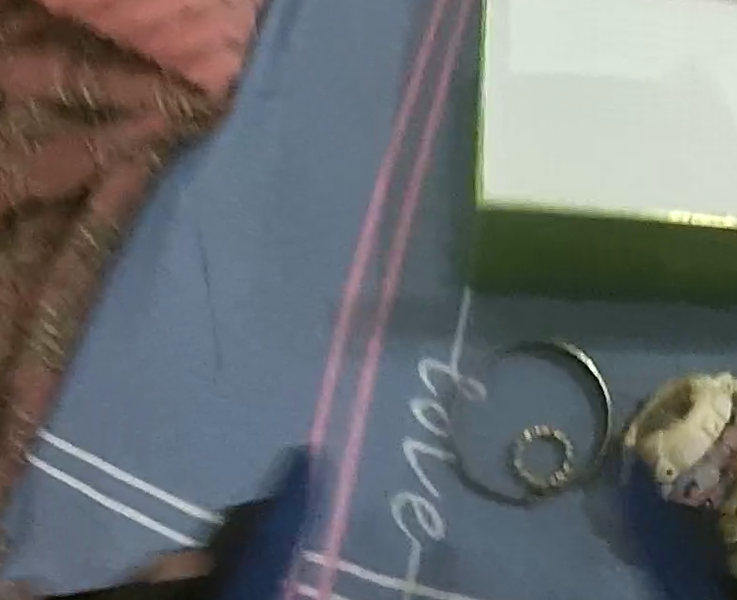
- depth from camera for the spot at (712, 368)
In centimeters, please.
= 19.0
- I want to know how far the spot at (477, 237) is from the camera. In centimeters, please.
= 16.7
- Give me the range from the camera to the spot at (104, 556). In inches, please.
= 7.9
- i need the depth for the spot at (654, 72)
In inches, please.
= 9.3
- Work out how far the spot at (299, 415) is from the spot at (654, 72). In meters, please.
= 0.223
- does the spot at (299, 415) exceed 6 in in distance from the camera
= Yep
